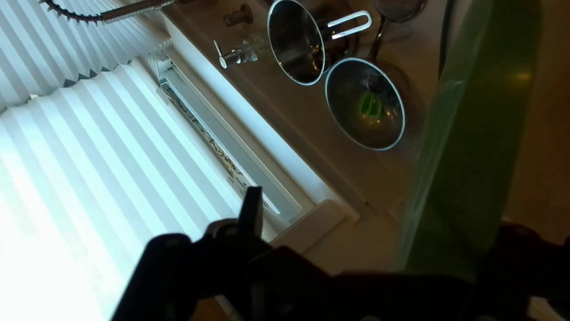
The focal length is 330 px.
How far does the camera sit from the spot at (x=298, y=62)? I'd say 70.5 centimeters.
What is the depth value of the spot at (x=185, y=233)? Somewhere near 71.7 centimeters.
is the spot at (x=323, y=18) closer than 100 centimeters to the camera Yep.
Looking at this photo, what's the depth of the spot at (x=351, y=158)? It's about 77.5 centimeters away.
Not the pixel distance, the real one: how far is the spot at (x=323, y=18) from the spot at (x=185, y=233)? About 52.6 centimeters.
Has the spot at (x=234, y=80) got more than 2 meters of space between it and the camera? Nope.
